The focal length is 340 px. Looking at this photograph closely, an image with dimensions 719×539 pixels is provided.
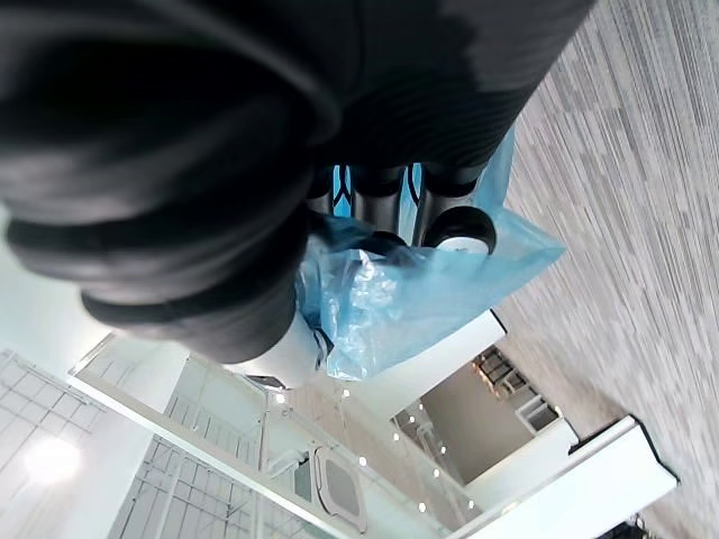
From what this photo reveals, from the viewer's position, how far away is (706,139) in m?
0.838

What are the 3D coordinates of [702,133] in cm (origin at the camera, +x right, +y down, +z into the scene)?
(89.5, -37.8, 83.5)

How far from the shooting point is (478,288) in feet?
0.328

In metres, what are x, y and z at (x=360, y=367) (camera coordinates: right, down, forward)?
(0.004, 0.028, 0.113)

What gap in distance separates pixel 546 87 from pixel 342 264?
1526mm

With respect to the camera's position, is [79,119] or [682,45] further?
[682,45]

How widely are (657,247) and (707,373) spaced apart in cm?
72.6

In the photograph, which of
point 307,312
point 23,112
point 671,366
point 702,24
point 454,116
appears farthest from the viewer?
point 671,366

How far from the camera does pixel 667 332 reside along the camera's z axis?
158.7 centimetres

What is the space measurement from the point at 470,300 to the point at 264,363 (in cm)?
6.2

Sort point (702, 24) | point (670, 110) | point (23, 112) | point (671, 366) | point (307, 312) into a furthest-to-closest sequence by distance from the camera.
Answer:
point (671, 366) → point (670, 110) → point (702, 24) → point (307, 312) → point (23, 112)

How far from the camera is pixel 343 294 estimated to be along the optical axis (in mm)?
101

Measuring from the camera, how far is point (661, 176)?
1049 millimetres

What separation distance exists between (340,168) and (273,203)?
0.054 m

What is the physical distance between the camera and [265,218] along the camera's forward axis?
5.4cm

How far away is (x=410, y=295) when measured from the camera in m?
0.101

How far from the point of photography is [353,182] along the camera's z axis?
10.8 cm

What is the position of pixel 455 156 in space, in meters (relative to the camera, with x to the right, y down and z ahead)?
(0.023, -0.027, 0.073)

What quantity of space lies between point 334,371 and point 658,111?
1.263 meters

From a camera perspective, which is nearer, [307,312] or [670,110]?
[307,312]

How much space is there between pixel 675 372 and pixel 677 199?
1.185 meters

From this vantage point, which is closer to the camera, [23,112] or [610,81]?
[23,112]

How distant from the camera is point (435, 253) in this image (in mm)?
95
